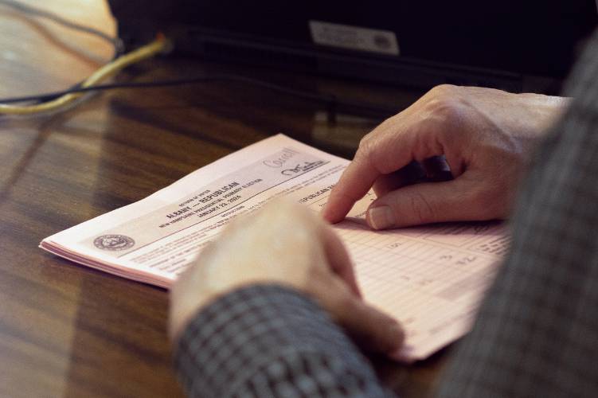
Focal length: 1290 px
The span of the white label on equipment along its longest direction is 6.6 centimetres.
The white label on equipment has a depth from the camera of 94.5 centimetres.
